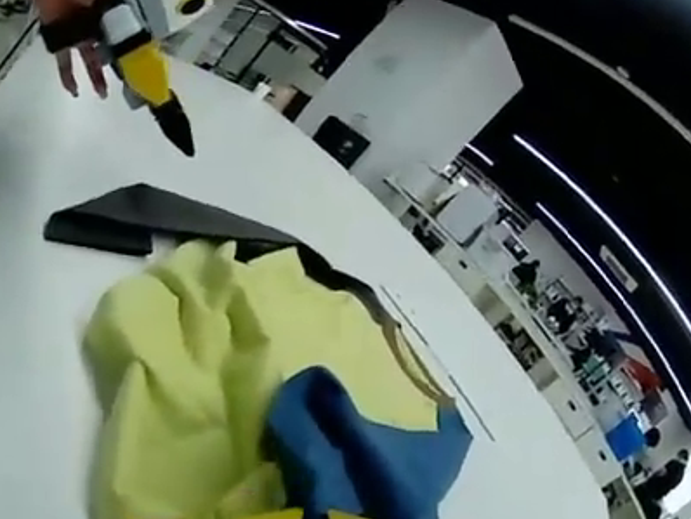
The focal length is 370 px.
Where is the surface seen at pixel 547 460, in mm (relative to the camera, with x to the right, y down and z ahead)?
(394, 348, 534)

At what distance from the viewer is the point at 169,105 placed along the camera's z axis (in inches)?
11.09

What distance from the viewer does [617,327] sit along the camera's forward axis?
5.120 m

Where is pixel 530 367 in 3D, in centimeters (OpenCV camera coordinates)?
(245.3, 127.5, 420.9)

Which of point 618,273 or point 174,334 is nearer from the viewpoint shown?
point 174,334

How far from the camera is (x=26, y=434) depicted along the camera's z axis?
9.8 cm

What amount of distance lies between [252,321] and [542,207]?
21.504 ft

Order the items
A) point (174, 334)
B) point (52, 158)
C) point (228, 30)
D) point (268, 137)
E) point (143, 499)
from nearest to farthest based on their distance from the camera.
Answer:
point (143, 499) → point (174, 334) → point (52, 158) → point (268, 137) → point (228, 30)

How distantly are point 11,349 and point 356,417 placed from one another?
0.673 ft

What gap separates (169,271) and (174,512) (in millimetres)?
160

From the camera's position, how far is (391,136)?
2724 millimetres

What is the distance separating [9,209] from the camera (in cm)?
18.0

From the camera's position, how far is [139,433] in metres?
0.126

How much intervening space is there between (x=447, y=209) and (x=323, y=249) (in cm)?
215.1

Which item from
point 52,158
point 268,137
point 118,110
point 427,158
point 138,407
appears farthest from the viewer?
point 427,158

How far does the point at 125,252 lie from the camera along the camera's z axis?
9.29 inches

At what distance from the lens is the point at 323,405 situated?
209 mm

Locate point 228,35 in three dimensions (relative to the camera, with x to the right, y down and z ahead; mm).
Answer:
(-1625, -3561, 4675)

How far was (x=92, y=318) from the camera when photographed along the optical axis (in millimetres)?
160

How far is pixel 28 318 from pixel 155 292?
82 mm

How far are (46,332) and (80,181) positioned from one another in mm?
182

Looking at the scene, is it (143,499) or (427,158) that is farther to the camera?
(427,158)

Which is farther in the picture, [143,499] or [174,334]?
[174,334]
